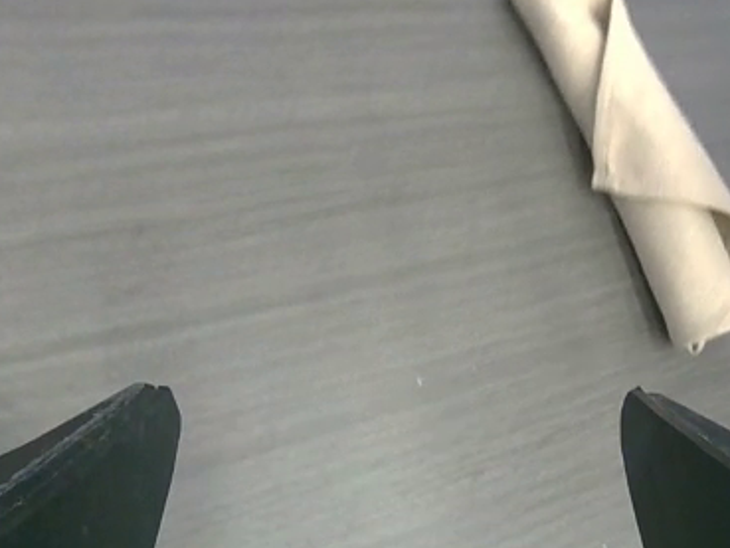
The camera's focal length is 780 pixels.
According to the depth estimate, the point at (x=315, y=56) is 42.9 cm from the camera.
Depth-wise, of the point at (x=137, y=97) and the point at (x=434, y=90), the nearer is the point at (x=137, y=97).
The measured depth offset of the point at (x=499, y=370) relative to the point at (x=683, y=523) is 30.9 cm.
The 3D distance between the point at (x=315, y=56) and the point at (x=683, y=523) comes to 36.1 cm.
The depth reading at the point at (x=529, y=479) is 41.0 cm.
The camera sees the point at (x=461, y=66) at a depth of 46.8 cm.
